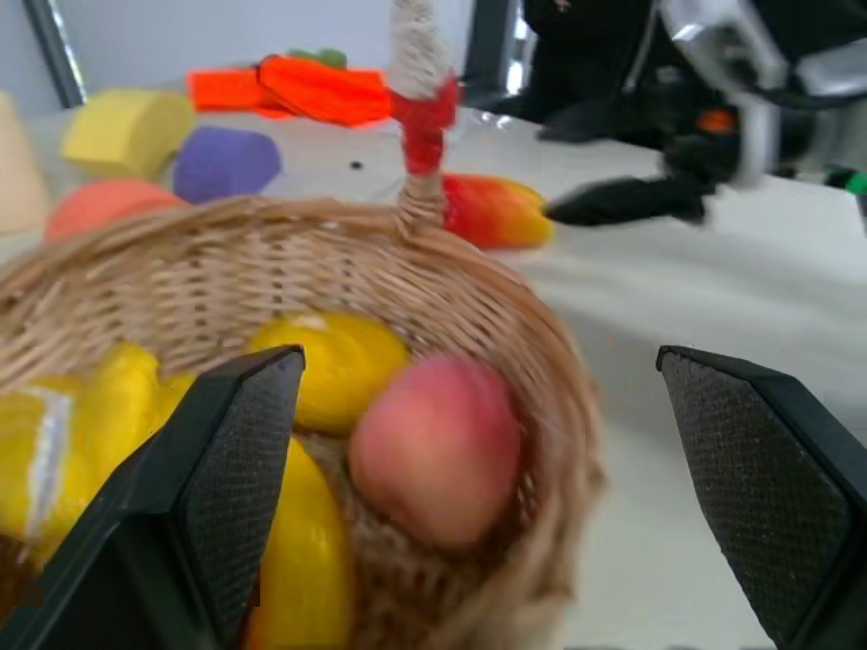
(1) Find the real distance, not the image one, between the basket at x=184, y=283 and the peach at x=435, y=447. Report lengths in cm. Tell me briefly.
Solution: Going straight from the basket at x=184, y=283 to the peach at x=435, y=447 covers 13.3 cm.
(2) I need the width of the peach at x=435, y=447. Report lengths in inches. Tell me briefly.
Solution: To fit around the peach at x=435, y=447, the fingers should spread 2.3 in.
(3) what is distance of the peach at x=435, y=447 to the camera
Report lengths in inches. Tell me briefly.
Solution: The peach at x=435, y=447 lies at roughly 7.1 in from the camera.
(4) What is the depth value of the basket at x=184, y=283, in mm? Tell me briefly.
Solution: The camera is separated from the basket at x=184, y=283 by 230 mm.
